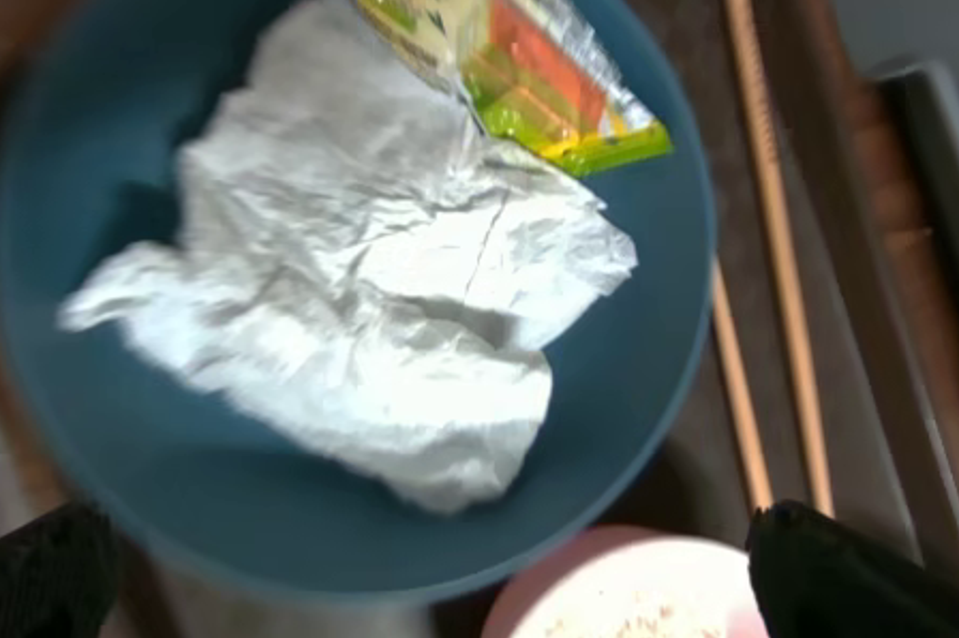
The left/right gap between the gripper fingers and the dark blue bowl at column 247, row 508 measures 5.4 cm to the left.
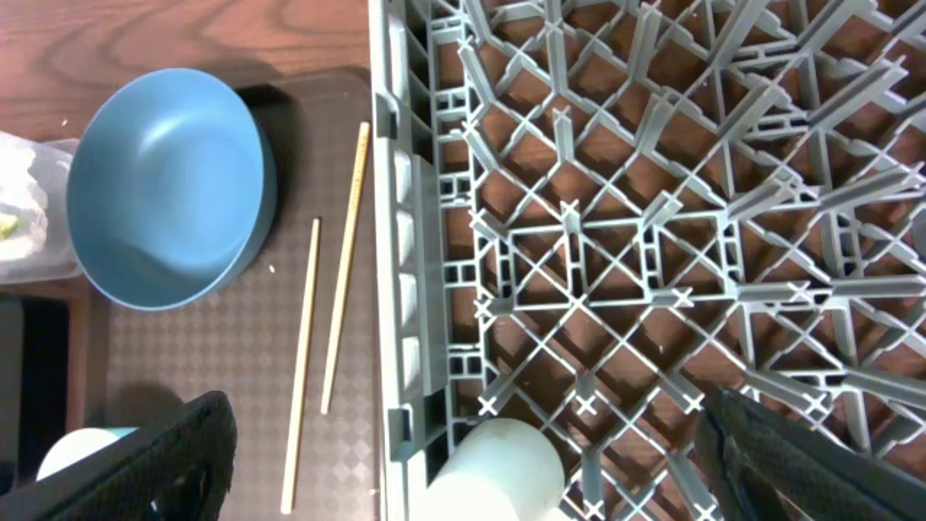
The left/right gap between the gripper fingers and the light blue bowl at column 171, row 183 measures 27.1 cm to the left.
